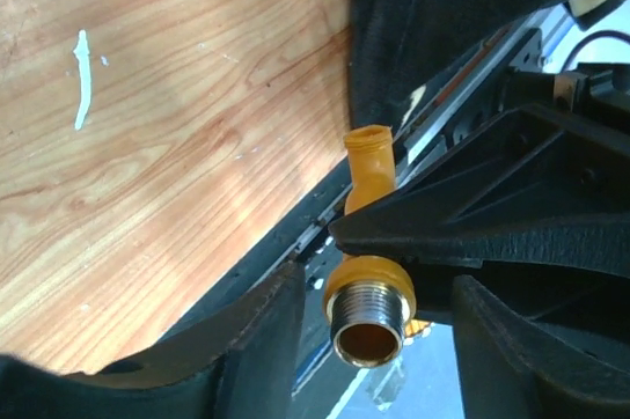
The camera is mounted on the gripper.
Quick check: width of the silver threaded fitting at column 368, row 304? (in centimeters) Best guess: 1.9 cm.
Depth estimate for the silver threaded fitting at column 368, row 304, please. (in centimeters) 13.3 cm, roughly.
